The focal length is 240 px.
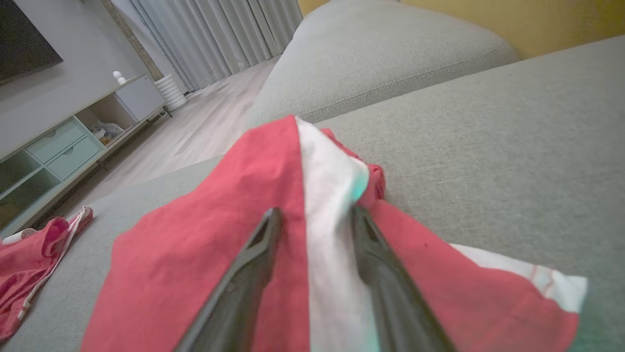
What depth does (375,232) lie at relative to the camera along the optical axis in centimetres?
8.8

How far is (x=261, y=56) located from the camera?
328.8 cm

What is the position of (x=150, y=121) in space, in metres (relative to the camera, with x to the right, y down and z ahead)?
(-1.947, -0.894, 2.851)

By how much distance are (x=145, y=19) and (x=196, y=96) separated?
3.668ft

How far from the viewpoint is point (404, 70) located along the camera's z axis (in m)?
0.419

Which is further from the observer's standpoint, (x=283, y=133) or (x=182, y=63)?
(x=182, y=63)

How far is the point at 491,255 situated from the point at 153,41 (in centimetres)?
427.3

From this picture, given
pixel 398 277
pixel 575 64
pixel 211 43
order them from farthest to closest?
1. pixel 211 43
2. pixel 575 64
3. pixel 398 277

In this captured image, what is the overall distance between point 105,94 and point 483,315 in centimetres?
283.7

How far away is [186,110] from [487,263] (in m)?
3.165

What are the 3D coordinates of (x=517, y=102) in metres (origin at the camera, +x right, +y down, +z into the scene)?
(0.163, -0.074, 0.186)

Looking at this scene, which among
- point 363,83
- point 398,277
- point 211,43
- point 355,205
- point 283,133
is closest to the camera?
point 398,277

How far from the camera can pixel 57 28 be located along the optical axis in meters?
2.000

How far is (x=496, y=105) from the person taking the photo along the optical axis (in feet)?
0.631

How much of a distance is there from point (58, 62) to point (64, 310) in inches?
113.75

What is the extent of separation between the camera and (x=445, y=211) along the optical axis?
133 mm

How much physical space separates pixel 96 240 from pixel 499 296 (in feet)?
1.235

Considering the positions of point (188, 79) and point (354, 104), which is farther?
point (188, 79)

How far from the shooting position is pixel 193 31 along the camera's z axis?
308.6 cm

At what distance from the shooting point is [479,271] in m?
0.093

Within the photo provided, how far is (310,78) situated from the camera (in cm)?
51.3

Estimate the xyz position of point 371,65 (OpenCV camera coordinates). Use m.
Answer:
(0.112, -0.247, 0.454)

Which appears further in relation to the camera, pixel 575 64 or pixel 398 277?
pixel 575 64
